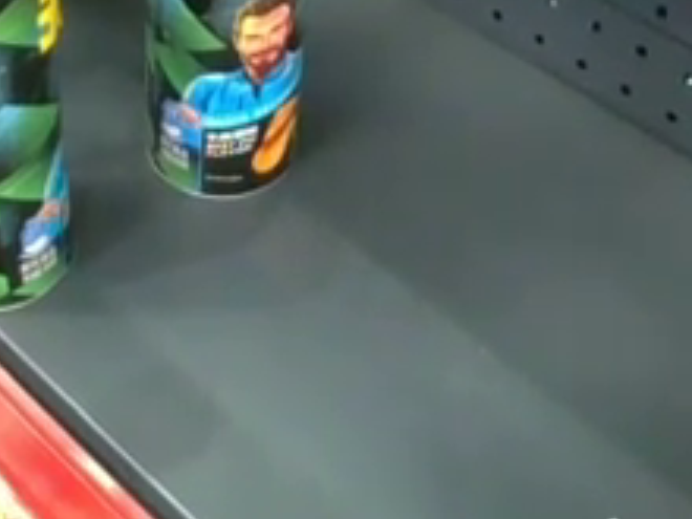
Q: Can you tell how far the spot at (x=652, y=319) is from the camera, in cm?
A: ~43 centimetres
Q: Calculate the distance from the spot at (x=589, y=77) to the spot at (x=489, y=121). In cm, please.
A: ~6 centimetres
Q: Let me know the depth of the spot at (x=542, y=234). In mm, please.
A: ~454 millimetres
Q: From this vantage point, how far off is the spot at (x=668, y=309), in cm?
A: ~44 centimetres
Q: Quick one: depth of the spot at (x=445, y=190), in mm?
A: ~463 millimetres
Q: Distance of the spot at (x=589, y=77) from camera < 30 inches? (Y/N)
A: Y
